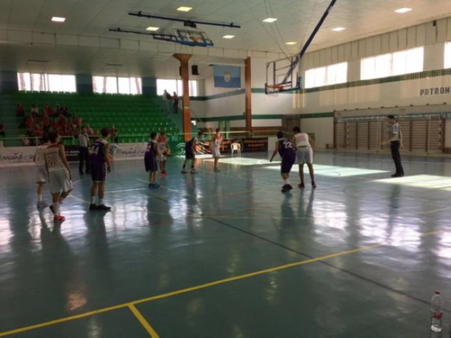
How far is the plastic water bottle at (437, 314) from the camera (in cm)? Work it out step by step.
Opposite edges: (437, 290), (435, 333)
Real size ≈ 33.2 cm
Size in pixels = √((437 − 435)² + (333 − 290)²) = 43 px
Focal length ≈ 390 px
Distance = focal length × real size ÷ size in pixels = 390 × 33.2 ÷ 43 = 301.1 cm
